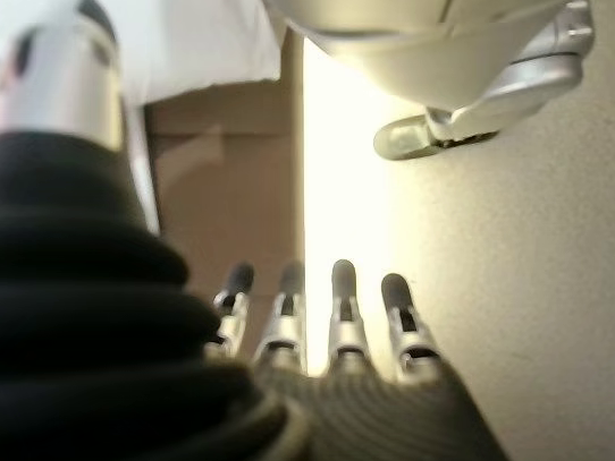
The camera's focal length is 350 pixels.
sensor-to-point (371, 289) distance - 599 millimeters
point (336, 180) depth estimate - 580 millimeters
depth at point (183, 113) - 415 millimeters
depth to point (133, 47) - 266 millimeters
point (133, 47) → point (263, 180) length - 195 millimeters
